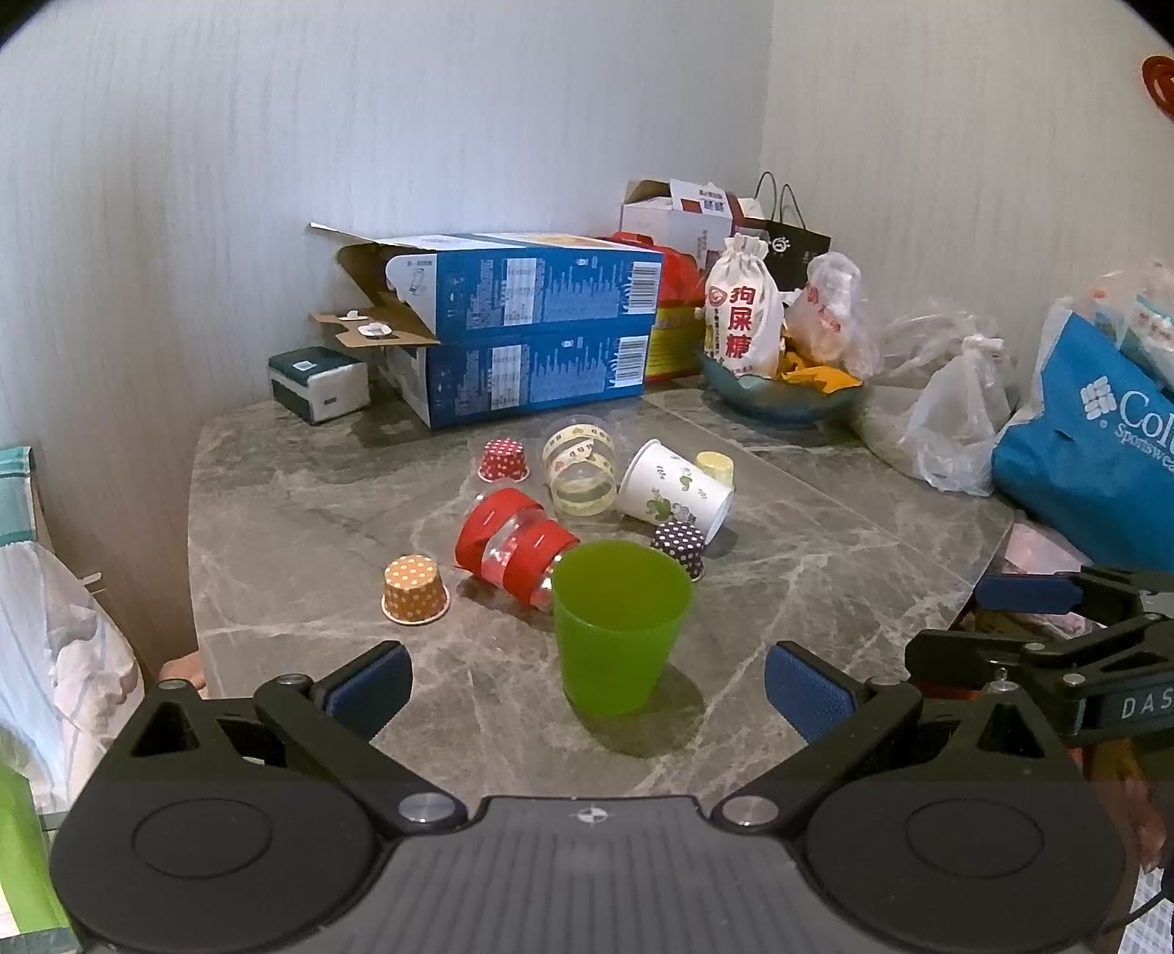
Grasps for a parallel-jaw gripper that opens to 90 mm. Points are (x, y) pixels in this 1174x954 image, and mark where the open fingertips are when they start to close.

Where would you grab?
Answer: [[388, 637], [442, 564]]

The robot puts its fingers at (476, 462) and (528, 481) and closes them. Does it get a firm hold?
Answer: Yes

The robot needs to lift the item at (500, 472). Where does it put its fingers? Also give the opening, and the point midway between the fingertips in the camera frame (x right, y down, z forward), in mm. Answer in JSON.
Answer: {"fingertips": [[472, 470], [537, 469]], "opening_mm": 63, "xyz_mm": [-79, -50, 523]}

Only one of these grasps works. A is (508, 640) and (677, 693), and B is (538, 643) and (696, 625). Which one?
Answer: B

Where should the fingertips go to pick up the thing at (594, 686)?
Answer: [[533, 609], [697, 634]]

